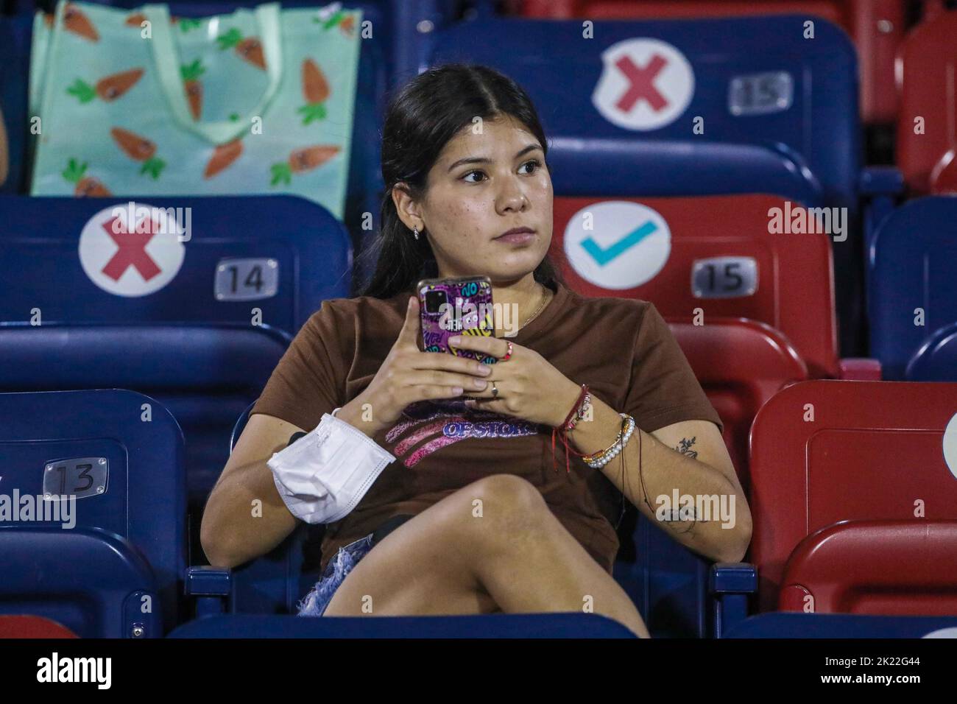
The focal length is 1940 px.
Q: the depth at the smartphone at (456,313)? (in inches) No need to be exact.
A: 70 in
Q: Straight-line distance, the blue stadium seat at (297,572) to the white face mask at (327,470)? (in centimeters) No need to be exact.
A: 16 cm
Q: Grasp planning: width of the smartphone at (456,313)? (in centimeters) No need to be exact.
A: 8 cm
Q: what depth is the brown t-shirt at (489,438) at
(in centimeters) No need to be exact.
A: 187 cm
